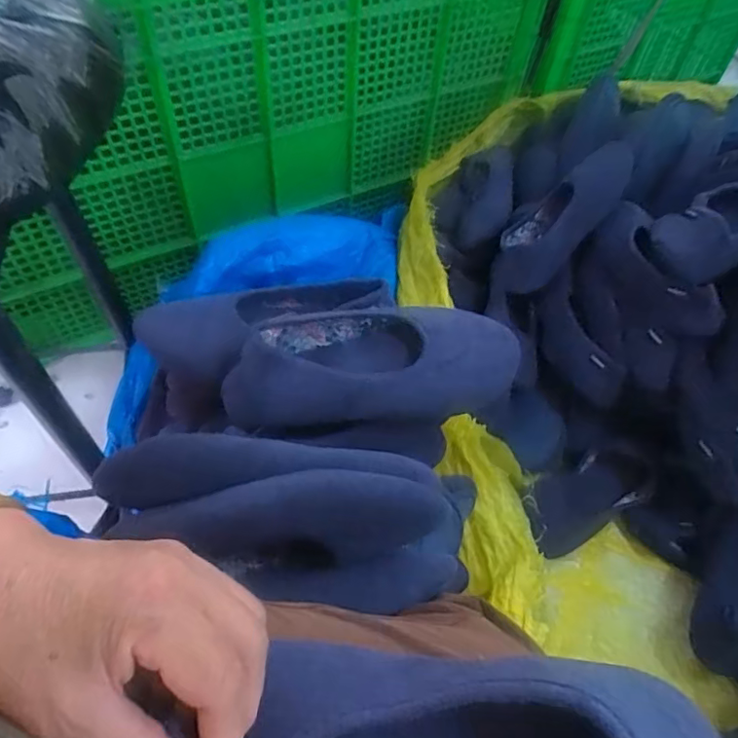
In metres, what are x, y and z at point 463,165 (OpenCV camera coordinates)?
(0.178, -0.383, 1.063)

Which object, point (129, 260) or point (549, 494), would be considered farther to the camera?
point (129, 260)

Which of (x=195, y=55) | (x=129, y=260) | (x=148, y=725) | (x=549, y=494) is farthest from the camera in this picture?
(x=129, y=260)

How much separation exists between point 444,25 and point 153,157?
19.45 inches

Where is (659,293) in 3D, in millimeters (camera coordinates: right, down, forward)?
(378, -98, 737)

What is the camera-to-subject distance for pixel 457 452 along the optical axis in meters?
0.635

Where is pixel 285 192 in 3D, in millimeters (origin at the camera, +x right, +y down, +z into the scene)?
(-166, -353, 1131)

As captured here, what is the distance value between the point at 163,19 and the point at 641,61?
42.22 inches

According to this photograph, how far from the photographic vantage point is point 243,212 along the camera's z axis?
36.65 inches

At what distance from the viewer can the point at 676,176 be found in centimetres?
100.4

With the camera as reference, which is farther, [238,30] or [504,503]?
[238,30]

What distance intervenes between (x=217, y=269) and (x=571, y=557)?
2.072 feet

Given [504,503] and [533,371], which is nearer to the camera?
[504,503]

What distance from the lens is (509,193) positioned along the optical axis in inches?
36.48

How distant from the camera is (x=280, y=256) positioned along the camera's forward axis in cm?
76.0

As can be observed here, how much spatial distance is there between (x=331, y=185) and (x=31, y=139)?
2.535ft

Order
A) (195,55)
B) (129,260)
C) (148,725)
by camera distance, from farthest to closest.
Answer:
(129,260)
(195,55)
(148,725)

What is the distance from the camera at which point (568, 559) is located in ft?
2.645

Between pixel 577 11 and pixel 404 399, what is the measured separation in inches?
36.18

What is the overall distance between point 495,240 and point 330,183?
15.13 inches

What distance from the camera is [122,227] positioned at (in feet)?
2.812

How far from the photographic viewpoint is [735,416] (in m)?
0.708

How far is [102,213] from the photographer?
818 millimetres
